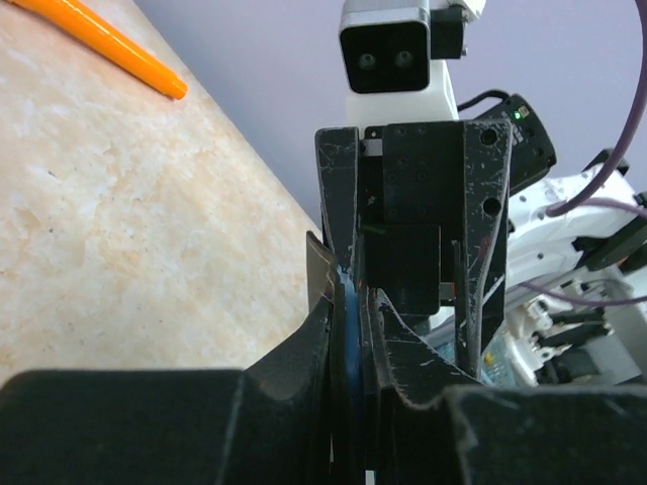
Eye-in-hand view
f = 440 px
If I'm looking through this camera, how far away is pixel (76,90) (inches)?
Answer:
Roughly 18.4 inches from the viewpoint.
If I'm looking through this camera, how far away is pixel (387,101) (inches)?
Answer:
Roughly 9.0 inches from the viewpoint.
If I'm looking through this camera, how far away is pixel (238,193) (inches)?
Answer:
Roughly 24.6 inches from the viewpoint.
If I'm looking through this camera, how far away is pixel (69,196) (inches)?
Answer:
Roughly 15.4 inches from the viewpoint.
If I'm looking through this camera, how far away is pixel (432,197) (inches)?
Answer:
Roughly 8.5 inches from the viewpoint.
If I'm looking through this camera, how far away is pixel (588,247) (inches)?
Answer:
Roughly 18.4 inches from the viewpoint.
